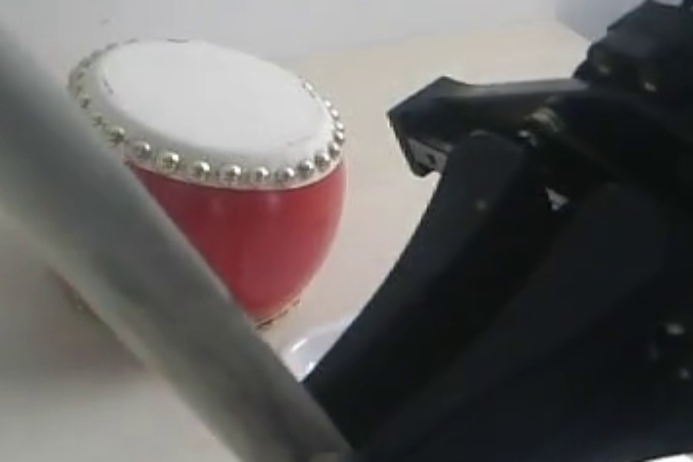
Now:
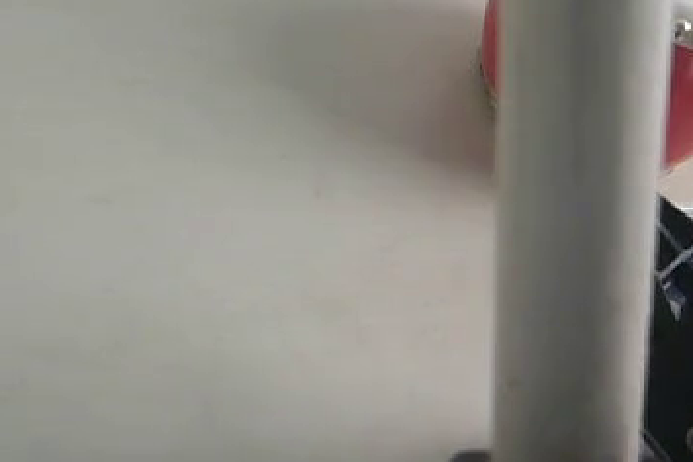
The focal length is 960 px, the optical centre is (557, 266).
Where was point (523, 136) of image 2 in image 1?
moved
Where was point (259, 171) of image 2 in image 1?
out of view
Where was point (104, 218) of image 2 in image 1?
out of view
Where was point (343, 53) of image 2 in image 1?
out of view
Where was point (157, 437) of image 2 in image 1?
out of view
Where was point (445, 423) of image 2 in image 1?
out of view
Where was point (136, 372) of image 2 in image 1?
out of view
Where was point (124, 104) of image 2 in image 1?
out of view
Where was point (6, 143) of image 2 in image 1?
out of view
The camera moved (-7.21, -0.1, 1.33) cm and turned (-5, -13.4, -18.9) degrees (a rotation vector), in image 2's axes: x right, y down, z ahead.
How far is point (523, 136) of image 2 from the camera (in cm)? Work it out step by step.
In image 1: it moved, so can't triangulate
Depth by eye ≈ 7.3 cm
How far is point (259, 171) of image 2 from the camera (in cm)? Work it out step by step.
In image 1: out of view, so can't triangulate
Depth by eye ≈ 39.8 cm
